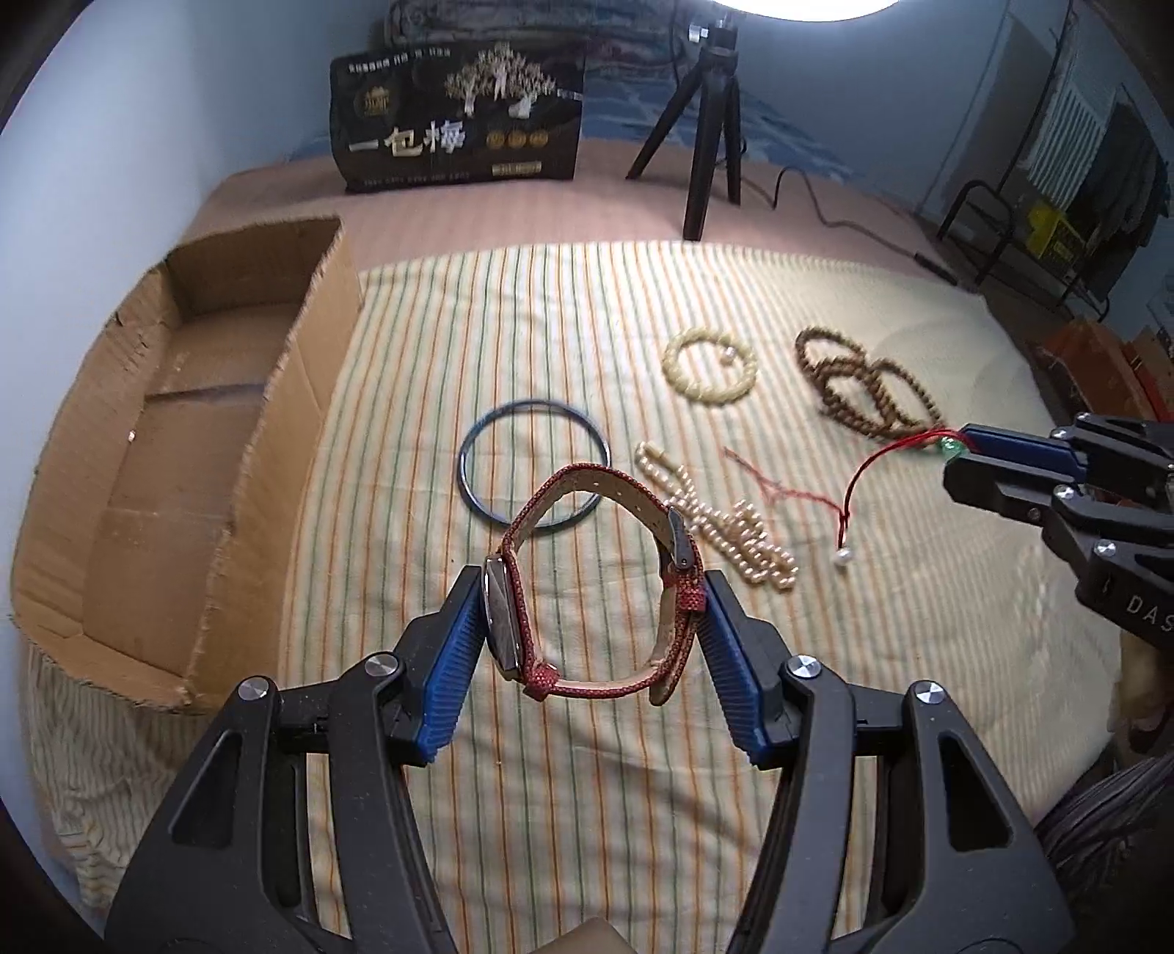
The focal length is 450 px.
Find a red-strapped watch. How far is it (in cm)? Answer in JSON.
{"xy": [515, 647], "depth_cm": 9.9}
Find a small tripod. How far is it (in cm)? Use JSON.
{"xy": [711, 117], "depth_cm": 27.3}
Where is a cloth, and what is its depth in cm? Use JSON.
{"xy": [556, 813], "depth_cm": 13.2}
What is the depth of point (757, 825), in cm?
13.0
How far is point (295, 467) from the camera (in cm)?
16.8
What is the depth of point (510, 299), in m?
0.264
